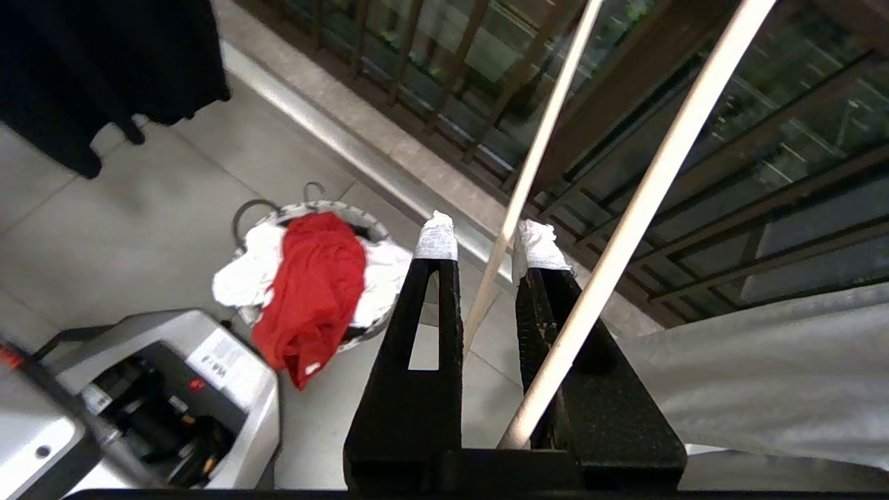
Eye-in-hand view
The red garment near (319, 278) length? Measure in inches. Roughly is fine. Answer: 15
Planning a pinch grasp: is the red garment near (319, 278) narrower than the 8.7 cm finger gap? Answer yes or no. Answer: No.
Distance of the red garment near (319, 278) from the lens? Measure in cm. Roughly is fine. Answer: 103
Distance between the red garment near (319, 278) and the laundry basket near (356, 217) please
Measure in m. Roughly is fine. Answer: 0.21
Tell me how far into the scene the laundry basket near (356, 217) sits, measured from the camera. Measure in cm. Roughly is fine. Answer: 116
